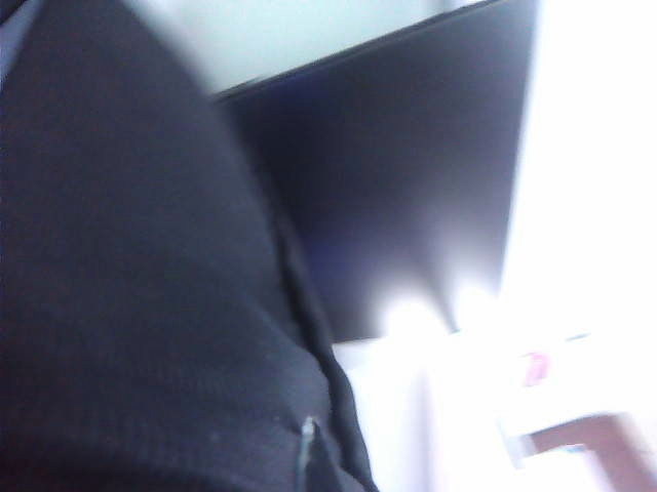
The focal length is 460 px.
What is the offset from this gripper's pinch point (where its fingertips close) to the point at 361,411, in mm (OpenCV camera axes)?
(58, 291, 837)

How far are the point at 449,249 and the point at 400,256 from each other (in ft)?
0.224

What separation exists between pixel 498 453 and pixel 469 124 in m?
0.535

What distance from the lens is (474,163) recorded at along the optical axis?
509mm

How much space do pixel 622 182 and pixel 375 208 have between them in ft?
1.821

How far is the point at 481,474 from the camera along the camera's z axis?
723 mm

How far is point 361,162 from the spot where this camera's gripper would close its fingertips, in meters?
0.397

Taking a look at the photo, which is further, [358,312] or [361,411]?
[361,411]

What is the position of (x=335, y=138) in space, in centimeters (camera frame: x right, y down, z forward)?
(-0.2, -10.3, 44.1)

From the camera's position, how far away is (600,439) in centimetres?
187.1

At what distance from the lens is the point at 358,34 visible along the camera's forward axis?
0.543m

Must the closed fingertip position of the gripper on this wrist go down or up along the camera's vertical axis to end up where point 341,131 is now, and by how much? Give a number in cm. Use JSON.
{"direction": "up", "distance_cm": 14.6}

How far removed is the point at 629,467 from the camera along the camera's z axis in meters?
1.793

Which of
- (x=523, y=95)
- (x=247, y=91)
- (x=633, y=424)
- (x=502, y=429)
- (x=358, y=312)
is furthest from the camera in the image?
(x=633, y=424)

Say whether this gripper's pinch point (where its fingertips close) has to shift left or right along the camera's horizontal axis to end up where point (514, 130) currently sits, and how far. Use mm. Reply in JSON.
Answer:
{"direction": "right", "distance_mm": 194}

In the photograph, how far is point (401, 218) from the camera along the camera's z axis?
1.813ft

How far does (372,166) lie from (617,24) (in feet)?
1.240

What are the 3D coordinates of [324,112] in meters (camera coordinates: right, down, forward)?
(-0.011, -0.121, 0.416)

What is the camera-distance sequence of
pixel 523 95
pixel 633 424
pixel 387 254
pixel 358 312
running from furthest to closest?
1. pixel 633 424
2. pixel 358 312
3. pixel 387 254
4. pixel 523 95

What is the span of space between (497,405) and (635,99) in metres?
0.565

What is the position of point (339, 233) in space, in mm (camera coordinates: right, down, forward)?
(2, -16, 546)

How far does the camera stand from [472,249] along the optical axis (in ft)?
2.091

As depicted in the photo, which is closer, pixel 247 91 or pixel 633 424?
pixel 247 91

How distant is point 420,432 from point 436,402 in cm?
6.5

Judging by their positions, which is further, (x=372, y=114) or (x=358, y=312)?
(x=358, y=312)

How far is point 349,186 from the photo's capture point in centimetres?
49.1

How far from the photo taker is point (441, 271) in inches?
26.02
